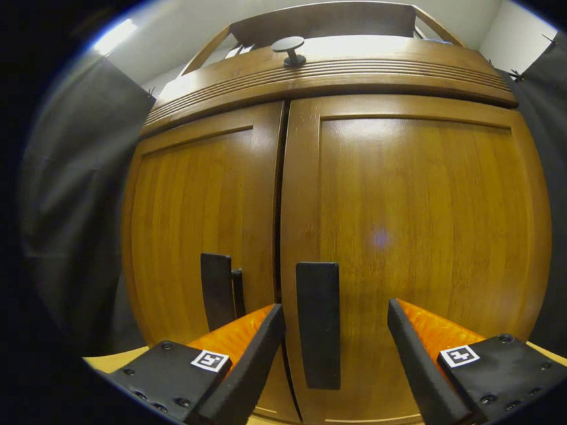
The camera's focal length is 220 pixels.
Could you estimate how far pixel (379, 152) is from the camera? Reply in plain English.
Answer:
16.6 cm from the camera.
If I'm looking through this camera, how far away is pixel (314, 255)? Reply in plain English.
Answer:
That's 17.4 cm.
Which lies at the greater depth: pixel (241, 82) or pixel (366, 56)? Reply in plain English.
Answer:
Pixel (241, 82), it's more distant.
